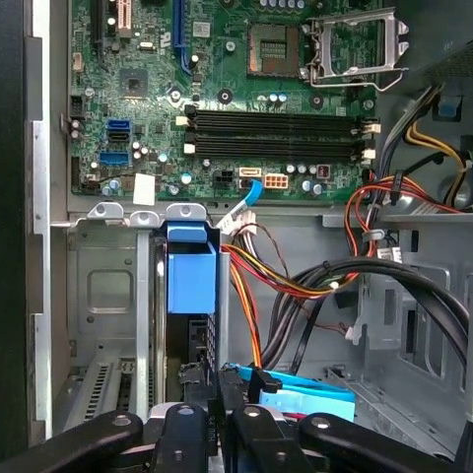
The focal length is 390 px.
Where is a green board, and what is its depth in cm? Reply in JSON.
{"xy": [131, 84], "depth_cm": 30.0}
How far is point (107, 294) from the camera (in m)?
0.32
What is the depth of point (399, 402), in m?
0.28
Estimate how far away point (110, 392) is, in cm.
25.7
